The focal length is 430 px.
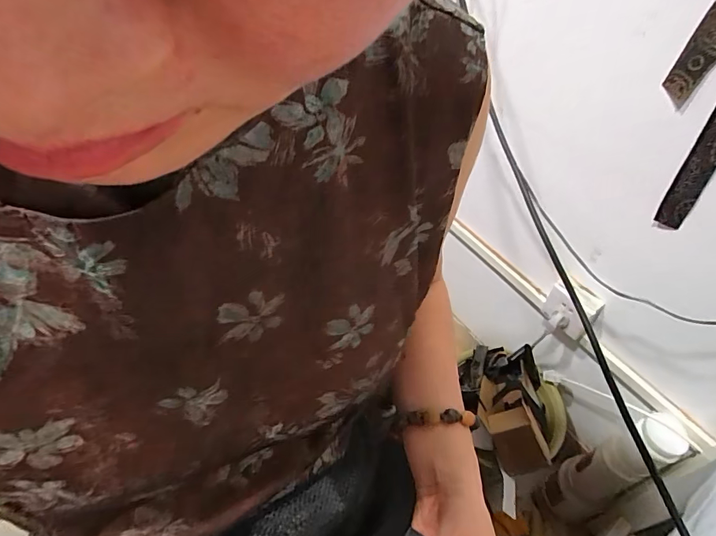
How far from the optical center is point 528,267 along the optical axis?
885 millimetres

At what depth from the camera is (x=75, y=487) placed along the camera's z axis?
8.93 inches

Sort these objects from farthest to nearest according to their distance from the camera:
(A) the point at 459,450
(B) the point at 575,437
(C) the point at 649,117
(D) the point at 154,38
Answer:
(B) the point at 575,437 → (C) the point at 649,117 → (A) the point at 459,450 → (D) the point at 154,38

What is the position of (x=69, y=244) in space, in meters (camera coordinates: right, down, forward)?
(-0.104, -0.009, 0.168)

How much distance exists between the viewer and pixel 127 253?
17.1 cm

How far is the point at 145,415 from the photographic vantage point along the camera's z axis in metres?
0.23

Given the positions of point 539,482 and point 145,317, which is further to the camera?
point 539,482

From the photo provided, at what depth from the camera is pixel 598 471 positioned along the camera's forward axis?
82.1 cm

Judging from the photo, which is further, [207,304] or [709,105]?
[709,105]

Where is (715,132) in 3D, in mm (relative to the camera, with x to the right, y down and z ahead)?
(456, -172, 507)

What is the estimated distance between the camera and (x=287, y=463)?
0.35 m

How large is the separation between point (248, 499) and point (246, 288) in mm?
204

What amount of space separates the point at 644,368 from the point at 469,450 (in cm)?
55.4

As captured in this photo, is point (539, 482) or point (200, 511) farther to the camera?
point (539, 482)

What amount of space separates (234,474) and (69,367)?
0.595ft

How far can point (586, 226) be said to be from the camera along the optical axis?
2.246 feet

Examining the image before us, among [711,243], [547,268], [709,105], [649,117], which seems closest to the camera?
[709,105]

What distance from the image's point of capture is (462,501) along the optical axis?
0.34 m

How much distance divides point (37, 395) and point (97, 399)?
0.076ft

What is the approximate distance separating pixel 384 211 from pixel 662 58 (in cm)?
53.7

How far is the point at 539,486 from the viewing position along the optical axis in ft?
3.23

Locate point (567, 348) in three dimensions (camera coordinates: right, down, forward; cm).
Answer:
(45.4, 17.4, 89.1)

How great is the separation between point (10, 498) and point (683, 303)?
37.29 inches
